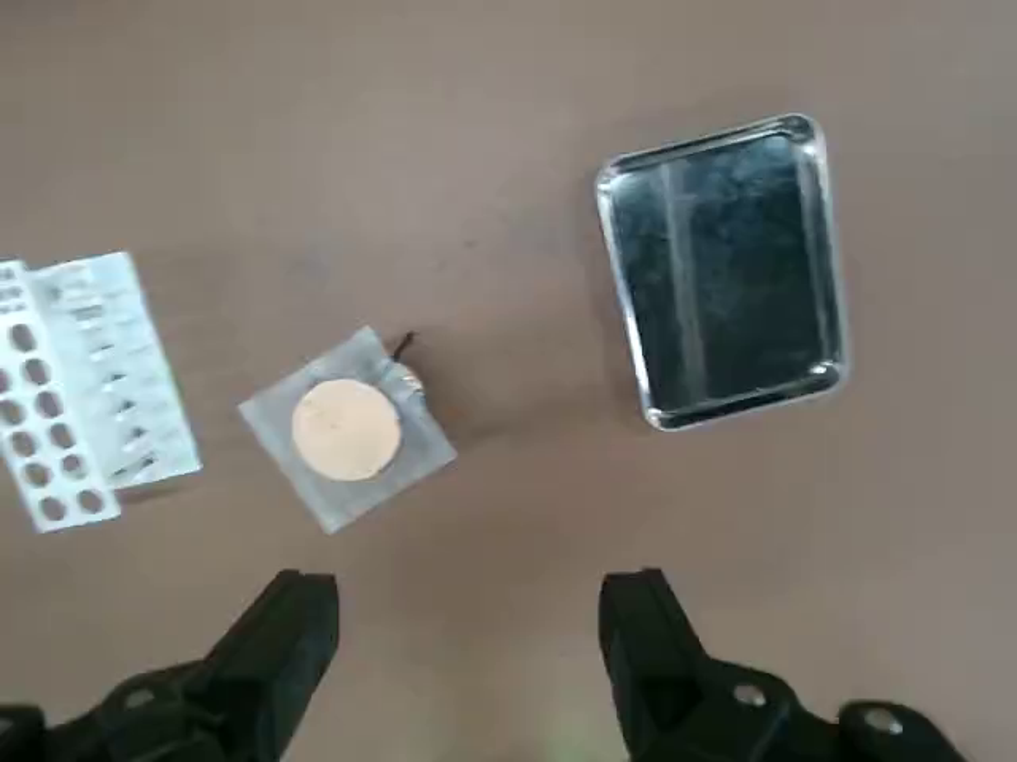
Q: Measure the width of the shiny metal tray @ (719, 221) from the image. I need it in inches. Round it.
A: 8in
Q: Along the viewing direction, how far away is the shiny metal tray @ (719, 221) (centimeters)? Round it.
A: 57cm
